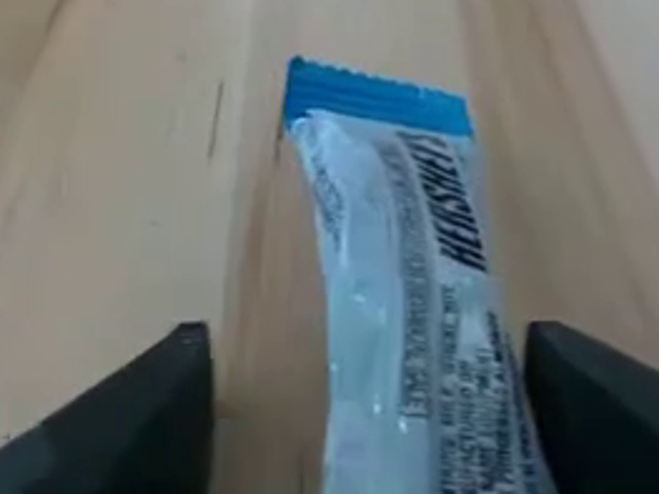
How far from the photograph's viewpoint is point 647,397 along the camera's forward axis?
3.29 inches

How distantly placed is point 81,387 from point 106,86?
0.070 metres

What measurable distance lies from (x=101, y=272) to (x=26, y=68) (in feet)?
0.200

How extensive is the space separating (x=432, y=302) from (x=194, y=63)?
8.5cm

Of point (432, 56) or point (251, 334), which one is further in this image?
point (432, 56)

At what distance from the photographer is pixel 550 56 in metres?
0.160

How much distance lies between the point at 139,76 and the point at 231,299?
6.1 cm

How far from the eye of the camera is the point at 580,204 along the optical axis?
0.133 m

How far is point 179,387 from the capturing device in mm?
86

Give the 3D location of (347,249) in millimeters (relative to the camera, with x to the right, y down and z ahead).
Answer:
(2, 0, 104)

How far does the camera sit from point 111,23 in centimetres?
17.3

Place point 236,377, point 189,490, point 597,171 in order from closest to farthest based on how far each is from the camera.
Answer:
point 189,490 → point 236,377 → point 597,171

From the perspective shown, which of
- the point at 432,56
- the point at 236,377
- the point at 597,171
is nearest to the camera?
the point at 236,377

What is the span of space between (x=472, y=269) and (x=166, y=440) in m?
0.046

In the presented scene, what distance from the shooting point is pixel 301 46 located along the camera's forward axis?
0.165m

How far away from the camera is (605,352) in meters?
0.098

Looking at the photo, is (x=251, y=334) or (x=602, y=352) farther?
(x=251, y=334)

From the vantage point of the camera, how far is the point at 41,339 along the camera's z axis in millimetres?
119

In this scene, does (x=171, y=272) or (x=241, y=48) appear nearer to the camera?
(x=171, y=272)

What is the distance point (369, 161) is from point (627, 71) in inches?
2.75

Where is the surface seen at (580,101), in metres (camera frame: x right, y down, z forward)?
(0.046, -0.027, 0.151)

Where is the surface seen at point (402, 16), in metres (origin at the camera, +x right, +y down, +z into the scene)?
(0.015, -0.049, 0.172)

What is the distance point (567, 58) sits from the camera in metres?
0.159
